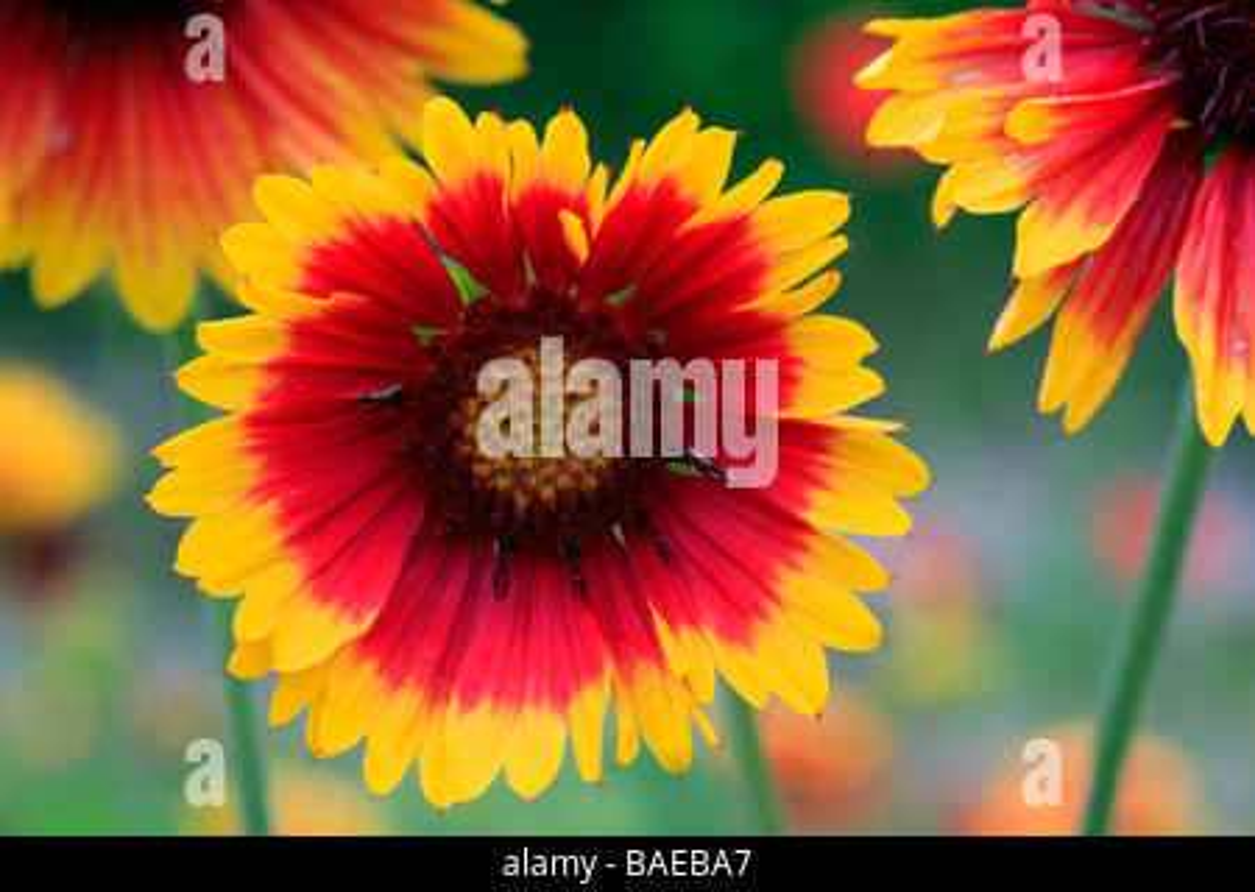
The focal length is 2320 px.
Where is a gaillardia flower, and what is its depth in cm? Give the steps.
Position in the image: (514, 539)
Edges: (157, 505), (877, 394)
Size in the image = √((877 − 157)² + (505 − 394)²) = 729 px
True size ≈ 6.9 cm
Distance = focal length × true size ÷ size in the image = 2320 × 6.9 ÷ 729 = 22.0 cm
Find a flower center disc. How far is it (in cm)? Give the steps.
Position in the image: (542, 469)
Edges: (503, 305), (564, 556)
Size in the image = √((564 − 503)² + (556 − 305)²) = 258 px
True size ≈ 2.6 cm
Distance = focal length × true size ÷ size in the image = 2320 × 2.6 ÷ 258 = 23.4 cm
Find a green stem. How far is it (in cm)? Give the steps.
Position in the image: (221, 648)
Edges: (182, 324), (255, 832)
Size in the image = √((255 − 182)² + (832 − 324)²) = 513 px
True size ≈ 5.1 cm
Distance = focal length × true size ÷ size in the image = 2320 × 5.1 ÷ 513 = 23.1 cm
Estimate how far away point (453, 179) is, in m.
0.21
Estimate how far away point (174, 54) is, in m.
0.24
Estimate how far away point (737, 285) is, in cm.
21.8
